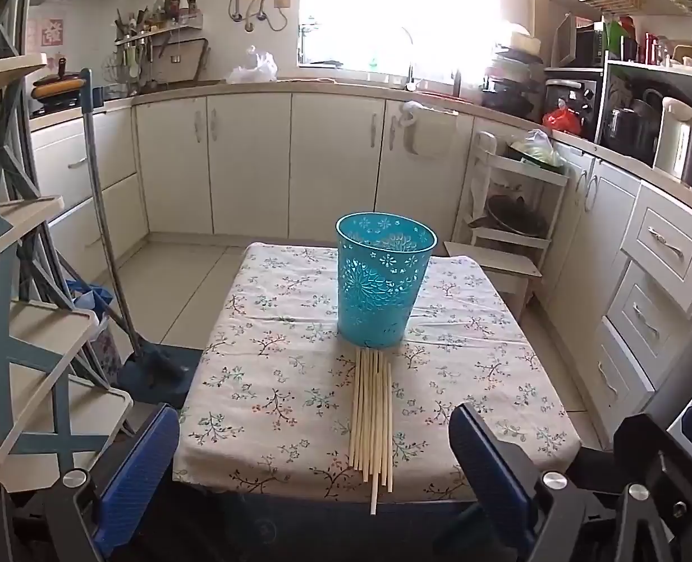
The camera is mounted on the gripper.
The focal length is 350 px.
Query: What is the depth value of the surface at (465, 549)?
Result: 55.7cm
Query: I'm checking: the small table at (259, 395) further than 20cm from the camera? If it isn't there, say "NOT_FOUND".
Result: yes
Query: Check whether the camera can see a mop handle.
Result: yes
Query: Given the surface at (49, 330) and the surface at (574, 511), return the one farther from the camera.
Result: the surface at (49, 330)
